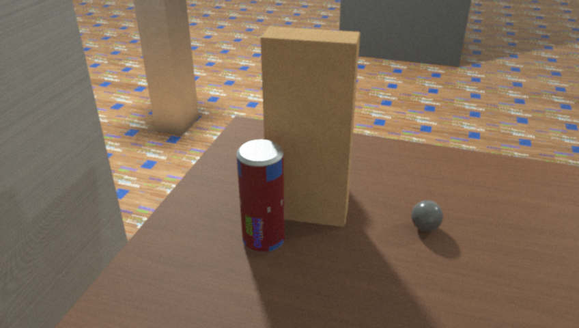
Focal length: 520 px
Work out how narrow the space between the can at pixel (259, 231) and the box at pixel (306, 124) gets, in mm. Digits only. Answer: 19
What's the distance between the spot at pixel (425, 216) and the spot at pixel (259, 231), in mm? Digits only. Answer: 207
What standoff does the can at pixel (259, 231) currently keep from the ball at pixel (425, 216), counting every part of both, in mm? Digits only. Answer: 164
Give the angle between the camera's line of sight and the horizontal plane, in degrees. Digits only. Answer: 33
